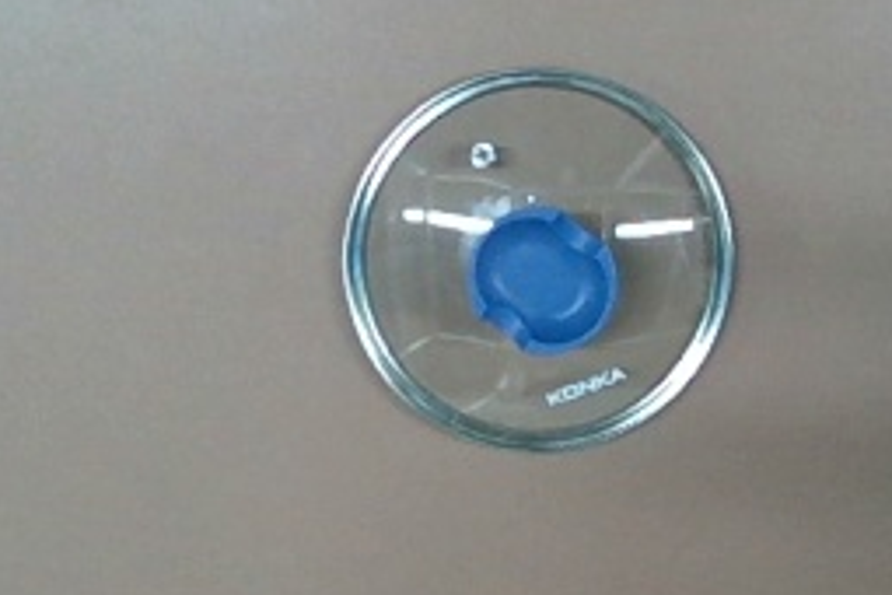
**Does the blue knob at (540, 281) have a width larger than 36 mm?
(A) No
(B) Yes**
B

